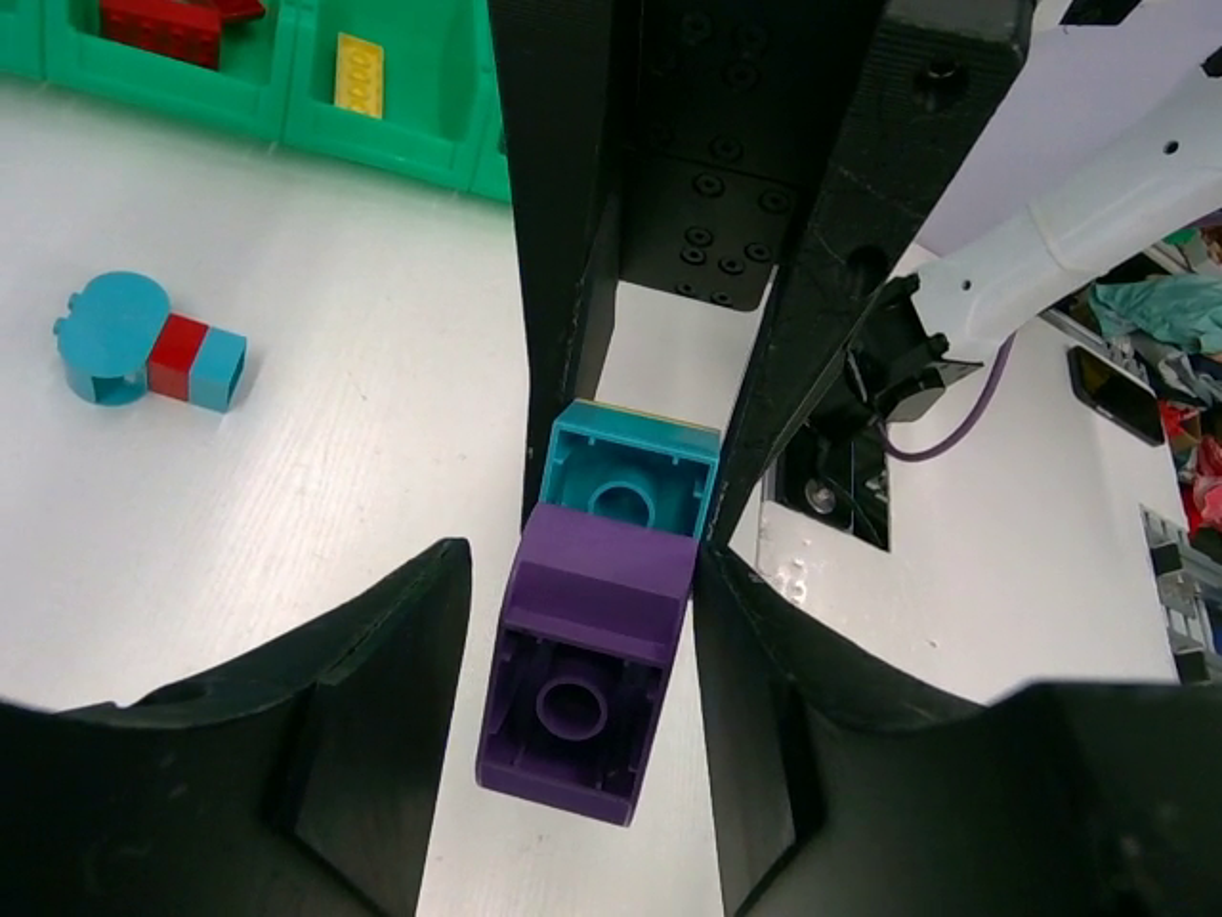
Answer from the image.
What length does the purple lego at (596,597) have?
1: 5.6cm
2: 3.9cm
1
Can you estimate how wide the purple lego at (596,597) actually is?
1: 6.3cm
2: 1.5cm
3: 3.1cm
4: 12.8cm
3
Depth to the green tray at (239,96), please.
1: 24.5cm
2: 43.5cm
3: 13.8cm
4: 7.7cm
2
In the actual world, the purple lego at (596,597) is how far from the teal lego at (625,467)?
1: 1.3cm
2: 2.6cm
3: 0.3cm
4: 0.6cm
2
